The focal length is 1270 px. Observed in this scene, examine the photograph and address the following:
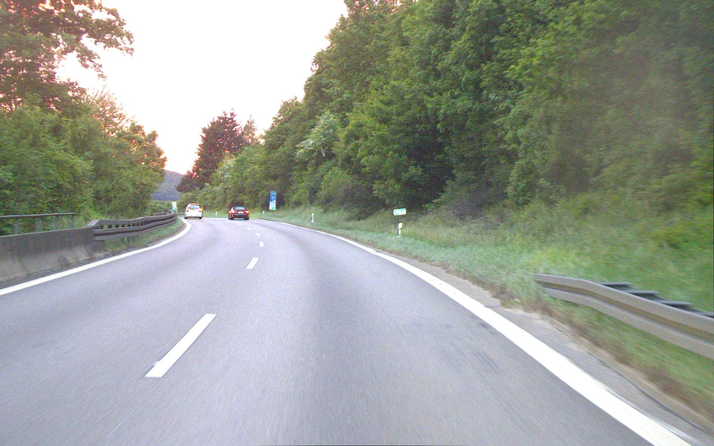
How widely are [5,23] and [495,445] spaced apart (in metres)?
35.4

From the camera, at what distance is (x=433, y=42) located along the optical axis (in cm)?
6357

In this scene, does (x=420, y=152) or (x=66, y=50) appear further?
(x=420, y=152)

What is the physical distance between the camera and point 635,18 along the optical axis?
102 feet

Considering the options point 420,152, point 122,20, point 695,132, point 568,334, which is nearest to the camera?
point 568,334

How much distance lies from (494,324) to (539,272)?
16.1 feet

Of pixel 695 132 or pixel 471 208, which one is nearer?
pixel 695 132

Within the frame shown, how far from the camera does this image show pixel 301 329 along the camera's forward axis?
15.7 metres

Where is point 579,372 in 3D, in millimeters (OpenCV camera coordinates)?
(2155, 1468, 12221)

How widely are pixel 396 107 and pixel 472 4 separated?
1259 cm

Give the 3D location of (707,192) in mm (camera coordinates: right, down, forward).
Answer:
(7419, -544, 26770)

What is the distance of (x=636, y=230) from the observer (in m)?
26.9

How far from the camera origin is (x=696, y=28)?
28.6 m

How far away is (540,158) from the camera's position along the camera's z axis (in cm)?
4558

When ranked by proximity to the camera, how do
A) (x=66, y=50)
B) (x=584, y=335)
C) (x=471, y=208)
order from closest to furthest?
(x=584, y=335) < (x=66, y=50) < (x=471, y=208)

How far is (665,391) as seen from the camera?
10.6m

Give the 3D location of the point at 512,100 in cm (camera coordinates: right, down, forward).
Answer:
(636, -472, 5149)

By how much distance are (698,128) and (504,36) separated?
24901 millimetres

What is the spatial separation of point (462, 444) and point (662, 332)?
3301 millimetres

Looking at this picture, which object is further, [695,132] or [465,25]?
[465,25]

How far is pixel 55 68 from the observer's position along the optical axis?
46.1 metres

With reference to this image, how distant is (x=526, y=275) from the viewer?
2096 centimetres

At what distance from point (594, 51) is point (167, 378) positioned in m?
26.9
